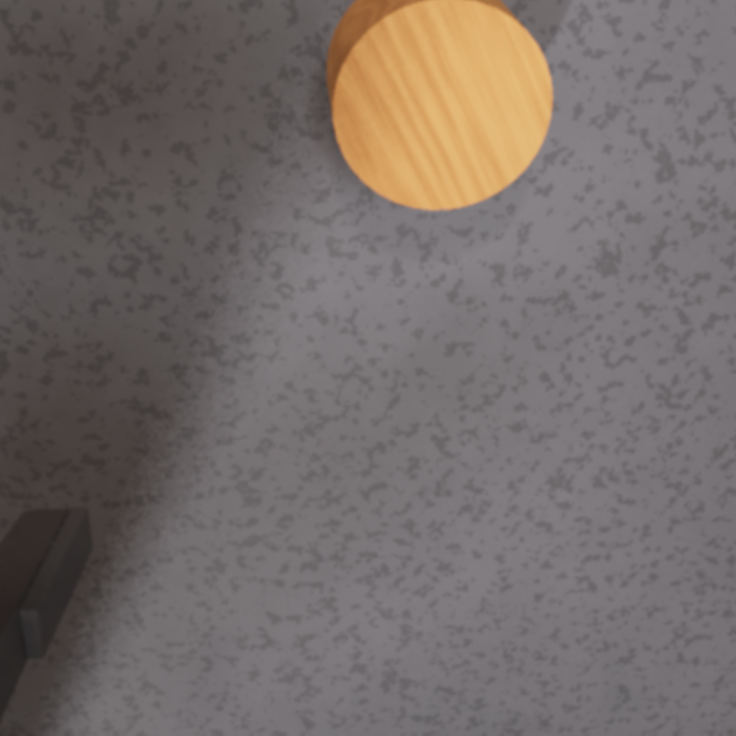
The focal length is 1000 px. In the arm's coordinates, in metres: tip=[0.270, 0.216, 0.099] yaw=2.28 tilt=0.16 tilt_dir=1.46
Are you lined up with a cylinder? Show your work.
Cylinder: at (437, 90)
Going straight down, the gripper lands at: (383, 146)
Gap right in the picture ~ 0.011 m
Gap up in the picture ~ 0.011 m
Picture right, in the arm's axes = (cos(yaw), sin(yaw)) = (cos(2.28), sin(2.28)) = (-0.651, 0.759)
Picture up, in the arm's axes = (-sin(yaw), cos(yaw)) = (-0.759, -0.651)
Move = gap right * picture right + gap up * picture up = 0.011 * (-0.651, 0.759) + 0.011 * (-0.759, -0.651) = (-0.016, 0.001) m
New position = tip + move = (0.270, 0.216) + (-0.016, 0.001) = (0.254, 0.217) m
Length of the move = sqrt((-0.016)**2 + 0.001**2) = 0.016 m
Lined up (within 0.02 m)? 0.016 < 0.02, so yes
